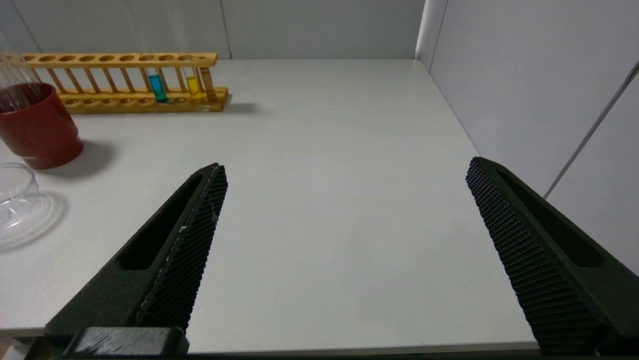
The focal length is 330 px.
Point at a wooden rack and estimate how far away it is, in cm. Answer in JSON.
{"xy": [94, 100], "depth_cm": 54.2}
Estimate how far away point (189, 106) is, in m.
0.534
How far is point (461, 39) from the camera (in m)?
0.520
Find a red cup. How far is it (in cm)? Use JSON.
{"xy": [38, 130], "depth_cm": 39.7}
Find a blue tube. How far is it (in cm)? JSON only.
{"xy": [154, 78], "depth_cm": 50.9}
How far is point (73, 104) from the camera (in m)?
0.540
